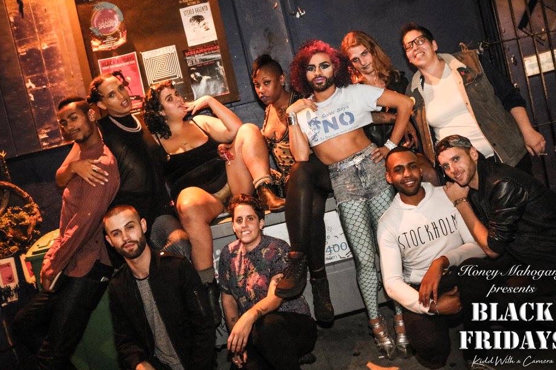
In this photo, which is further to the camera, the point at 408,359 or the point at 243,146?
the point at 243,146

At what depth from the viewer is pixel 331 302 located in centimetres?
419

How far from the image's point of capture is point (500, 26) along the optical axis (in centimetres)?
611

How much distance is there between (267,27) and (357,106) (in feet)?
7.71

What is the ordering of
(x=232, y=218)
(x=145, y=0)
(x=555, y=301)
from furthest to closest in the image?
(x=145, y=0) > (x=232, y=218) > (x=555, y=301)

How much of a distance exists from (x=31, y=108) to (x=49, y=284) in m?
2.82

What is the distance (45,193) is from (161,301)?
338cm

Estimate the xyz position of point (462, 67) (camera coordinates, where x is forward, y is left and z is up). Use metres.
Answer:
(4.41, -1.72, 1.10)

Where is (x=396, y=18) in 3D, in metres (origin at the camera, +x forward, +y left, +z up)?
(6.19, -1.56, 2.18)

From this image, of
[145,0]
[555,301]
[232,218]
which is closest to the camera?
[555,301]

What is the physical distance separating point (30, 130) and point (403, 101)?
466 cm

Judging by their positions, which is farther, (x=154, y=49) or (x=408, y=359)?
(x=154, y=49)

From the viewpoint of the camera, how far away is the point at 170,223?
445cm

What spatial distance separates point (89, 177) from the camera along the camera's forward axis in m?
4.27

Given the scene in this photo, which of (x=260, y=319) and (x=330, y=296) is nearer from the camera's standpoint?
(x=260, y=319)

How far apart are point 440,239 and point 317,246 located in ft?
3.42

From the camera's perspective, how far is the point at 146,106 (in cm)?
492

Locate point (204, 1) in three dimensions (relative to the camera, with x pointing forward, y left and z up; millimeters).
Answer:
(6066, 941, 2353)

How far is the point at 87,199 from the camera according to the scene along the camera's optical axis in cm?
428

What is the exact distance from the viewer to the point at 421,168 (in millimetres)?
4190

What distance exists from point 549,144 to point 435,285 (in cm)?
474

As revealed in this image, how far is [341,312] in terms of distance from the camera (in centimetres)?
473

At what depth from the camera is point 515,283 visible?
356 centimetres
